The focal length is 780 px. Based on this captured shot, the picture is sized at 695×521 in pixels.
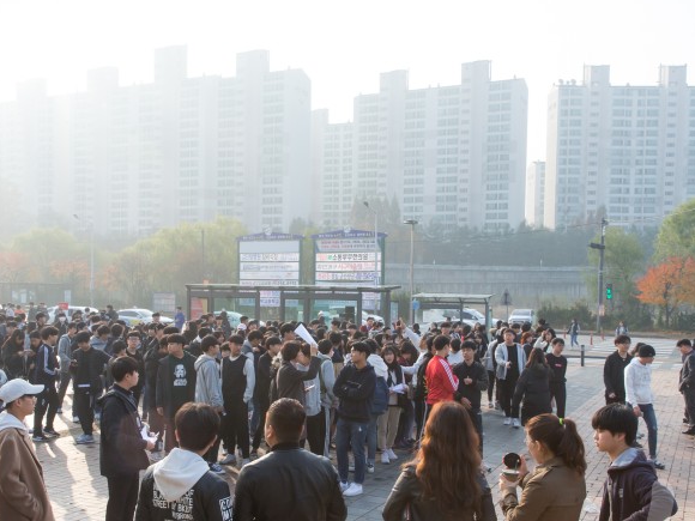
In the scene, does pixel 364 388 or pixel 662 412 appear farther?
pixel 662 412

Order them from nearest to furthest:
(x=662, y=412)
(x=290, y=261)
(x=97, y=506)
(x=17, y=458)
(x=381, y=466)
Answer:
(x=17, y=458) < (x=97, y=506) < (x=381, y=466) < (x=662, y=412) < (x=290, y=261)

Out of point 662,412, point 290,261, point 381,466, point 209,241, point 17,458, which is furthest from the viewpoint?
point 209,241

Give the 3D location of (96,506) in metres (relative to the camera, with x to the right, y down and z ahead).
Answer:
(-2.76, 2.70, 8.24)

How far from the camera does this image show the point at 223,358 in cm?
1049

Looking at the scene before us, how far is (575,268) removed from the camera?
81.4m

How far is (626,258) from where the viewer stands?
2244 inches

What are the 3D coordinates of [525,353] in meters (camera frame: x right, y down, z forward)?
(3.57, 1.90, 15.86)

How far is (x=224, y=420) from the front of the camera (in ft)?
33.6

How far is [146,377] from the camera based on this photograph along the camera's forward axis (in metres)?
10.9

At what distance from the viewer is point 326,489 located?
380 centimetres

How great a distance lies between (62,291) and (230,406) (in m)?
44.5

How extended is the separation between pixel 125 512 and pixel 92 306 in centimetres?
5493

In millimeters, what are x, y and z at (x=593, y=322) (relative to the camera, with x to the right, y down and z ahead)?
(16329, 4232, 52852)

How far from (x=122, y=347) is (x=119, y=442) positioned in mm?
5751

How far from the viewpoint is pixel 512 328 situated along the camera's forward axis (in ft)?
56.5

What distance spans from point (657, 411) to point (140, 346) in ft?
36.0

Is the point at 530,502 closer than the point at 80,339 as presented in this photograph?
Yes

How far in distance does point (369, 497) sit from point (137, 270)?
5218cm

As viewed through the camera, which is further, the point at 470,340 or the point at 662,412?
the point at 662,412

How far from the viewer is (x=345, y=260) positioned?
3059 cm

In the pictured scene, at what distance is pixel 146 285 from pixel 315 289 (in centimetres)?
3506

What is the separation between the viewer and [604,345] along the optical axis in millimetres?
41276
